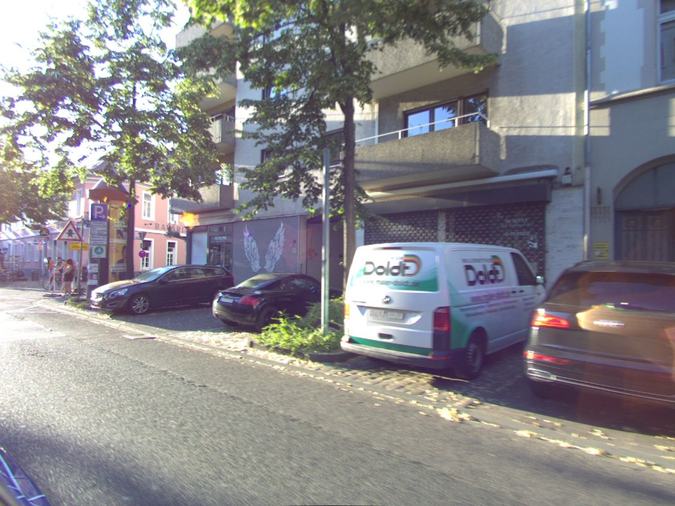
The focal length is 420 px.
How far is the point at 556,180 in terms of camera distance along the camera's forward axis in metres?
10.7

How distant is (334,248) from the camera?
61.8ft

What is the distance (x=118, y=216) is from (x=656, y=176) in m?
18.1

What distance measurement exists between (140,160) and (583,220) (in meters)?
13.5

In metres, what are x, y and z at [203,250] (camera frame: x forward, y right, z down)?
(22.09, -7.03, -0.14)

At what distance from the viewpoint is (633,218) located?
390 inches

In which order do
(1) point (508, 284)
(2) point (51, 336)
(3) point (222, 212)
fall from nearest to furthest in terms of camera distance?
(1) point (508, 284)
(2) point (51, 336)
(3) point (222, 212)

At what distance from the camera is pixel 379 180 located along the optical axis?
13.1 metres

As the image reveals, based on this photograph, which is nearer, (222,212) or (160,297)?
(160,297)

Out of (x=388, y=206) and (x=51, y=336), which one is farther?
(x=388, y=206)

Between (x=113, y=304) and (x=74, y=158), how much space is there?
23.6 ft

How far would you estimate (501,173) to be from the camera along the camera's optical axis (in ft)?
38.1

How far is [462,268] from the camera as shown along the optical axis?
226 inches

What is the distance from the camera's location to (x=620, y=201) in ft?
32.7

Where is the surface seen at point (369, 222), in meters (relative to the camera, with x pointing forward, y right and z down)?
(9.81, 0.76, -0.71)

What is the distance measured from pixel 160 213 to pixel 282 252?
24.5 meters

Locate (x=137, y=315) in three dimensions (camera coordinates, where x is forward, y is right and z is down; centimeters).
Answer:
(1243, -591, 179)

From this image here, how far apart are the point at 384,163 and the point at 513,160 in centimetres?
354

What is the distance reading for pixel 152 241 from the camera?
36.7 metres

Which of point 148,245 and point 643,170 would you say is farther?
point 148,245

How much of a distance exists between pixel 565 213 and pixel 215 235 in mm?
15755

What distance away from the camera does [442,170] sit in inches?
462

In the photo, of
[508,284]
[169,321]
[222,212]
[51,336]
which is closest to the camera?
[508,284]
